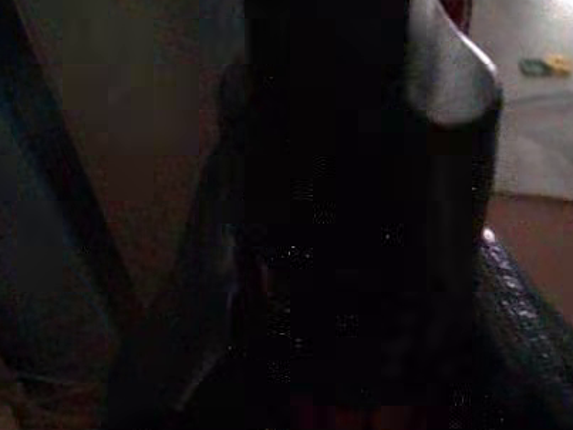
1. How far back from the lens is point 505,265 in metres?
0.068 m
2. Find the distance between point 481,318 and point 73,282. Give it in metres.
0.640 m
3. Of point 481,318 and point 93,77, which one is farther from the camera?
point 93,77
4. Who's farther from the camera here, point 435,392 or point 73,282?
point 73,282
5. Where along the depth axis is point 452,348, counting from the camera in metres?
0.062 m
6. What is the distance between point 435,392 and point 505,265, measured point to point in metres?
0.017 m
